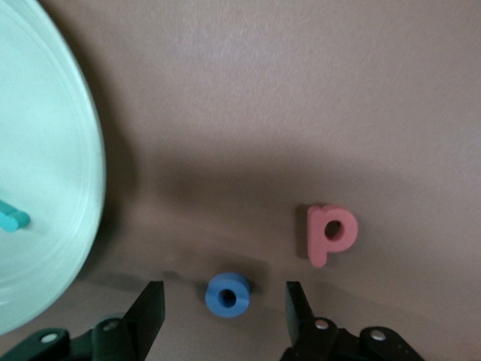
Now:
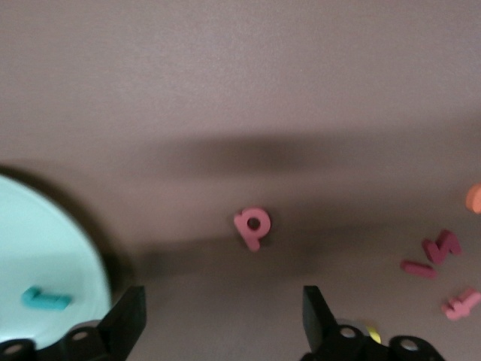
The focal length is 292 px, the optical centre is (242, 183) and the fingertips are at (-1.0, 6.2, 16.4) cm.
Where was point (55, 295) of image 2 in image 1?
[10, 207]
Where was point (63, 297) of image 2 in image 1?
[19, 214]
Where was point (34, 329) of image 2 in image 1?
out of view
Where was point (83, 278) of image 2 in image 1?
[62, 201]
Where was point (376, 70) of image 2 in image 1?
out of view
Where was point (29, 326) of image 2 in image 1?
out of view
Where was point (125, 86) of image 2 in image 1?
out of view
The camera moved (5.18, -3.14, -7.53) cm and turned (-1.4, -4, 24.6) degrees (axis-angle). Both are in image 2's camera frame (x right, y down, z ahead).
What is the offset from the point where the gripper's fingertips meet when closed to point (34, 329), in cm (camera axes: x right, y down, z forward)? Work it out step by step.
Match in image 1: out of view, so can't triangulate
Depth by eye ≈ 24.2 cm
Right of the camera ≈ -17.4 cm
Down from the camera ≈ 12.1 cm
Offset = (right, down, depth) - fingertips = (-17.4, 12.1, 24.2) - (-1.0, 6.2, 16.4) = (-16.4, 5.9, 7.8) cm
Would closing now pinch that exact spot? no
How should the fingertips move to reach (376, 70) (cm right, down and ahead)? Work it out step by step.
Match in image 1: out of view, so can't triangulate
Depth by eye ≈ 20.5 cm
Right of the camera = (x - centre x) × depth / focal length = (376 - 242) × 20.5 / 292 = 9.4 cm
Down from the camera = (y - centre y) × depth / focal length = (70 - 183) × 20.5 / 292 = -7.9 cm
Offset = (right, down, depth) - fingertips = (9.4, -7.9, 20.5) - (-1.0, 6.2, 16.4) = (10.4, -14.1, 4.1) cm
Would closing now pinch that exact spot? no
